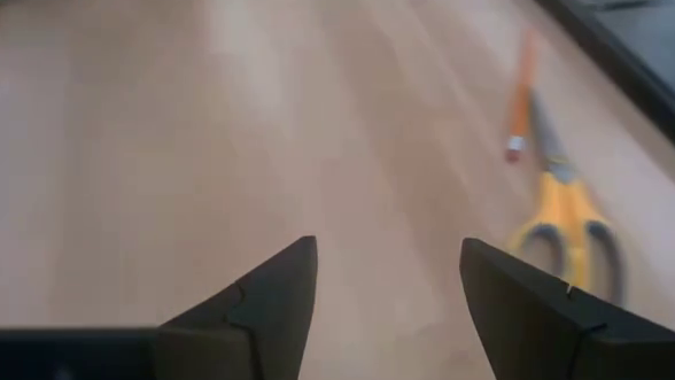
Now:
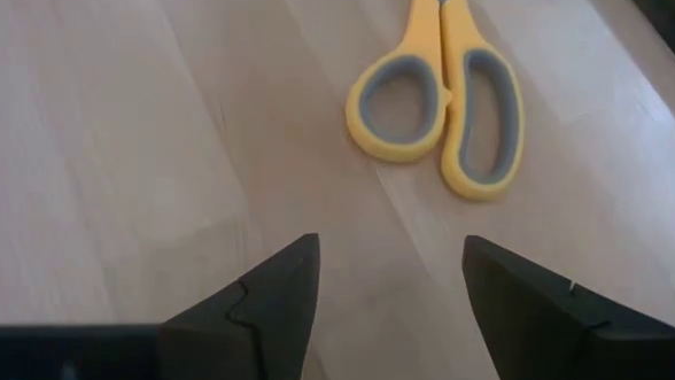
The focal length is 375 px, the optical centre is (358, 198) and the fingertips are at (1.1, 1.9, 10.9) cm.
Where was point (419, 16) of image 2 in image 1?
[550, 195]
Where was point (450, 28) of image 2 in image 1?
[572, 204]
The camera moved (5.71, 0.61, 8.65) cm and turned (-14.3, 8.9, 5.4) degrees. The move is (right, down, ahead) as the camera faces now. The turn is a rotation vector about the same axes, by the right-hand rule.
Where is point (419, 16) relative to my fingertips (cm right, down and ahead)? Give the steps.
Match in image 1: (550, 195)
Lens distortion: small
Corrected for the turn = (550, 195) rotated by (14.3, -8.9, -5.4) degrees = (482, 87)
Shift in y = 87 - 16 = 71 px
Pixels from centre = 87 - 198 = -111 px
Depth = (focal length * move down - pixels from centre * move ahead) / shift = (375 * 0.61 - (-111) * 8.65) / 71 = (228.75 - (-960.15)) / 71 = 1188.9 / 71 = 16.7 cm
Right of the camera = (x - centre x) * depth / focal length = (419 - 358) * 16.7 / 375 = 2.7 cm
Down from the camera = (y - centre y) * depth / focal length = (16 - 198) * 16.7 / 375 = -8.1 cm
Offset = (right, down, depth) - fingertips = (2.7, -8.1, 16.7) - (1.1, 1.9, 10.9) = (1.6, -10.0, 5.8) cm
Between the fingers? no
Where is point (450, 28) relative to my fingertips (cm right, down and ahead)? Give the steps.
Match in image 1: (572, 204)
Lens distortion: small
Corrected for the turn = (572, 204) rotated by (14.3, -8.9, -5.4) degrees = (501, 95)
Shift in y = 95 - 28 = 67 px
Pixels from centre = 95 - 198 = -103 px
Depth = (focal length * move down - pixels from centre * move ahead) / shift = (375 * 0.61 - (-103) * 8.65) / 67 = (228.75 - (-890.95)) / 67 = 1119.7 / 67 = 16.7 cm
Right of the camera = (x - centre x) * depth / focal length = (450 - 358) * 16.7 / 375 = 4.1 cm
Down from the camera = (y - centre y) * depth / focal length = (28 - 198) * 16.7 / 375 = -7.6 cm
Offset = (right, down, depth) - fingertips = (4.1, -7.6, 16.7) - (1.1, 1.9, 10.9) = (3.0, -9.5, 5.8) cm
Between the fingers? no
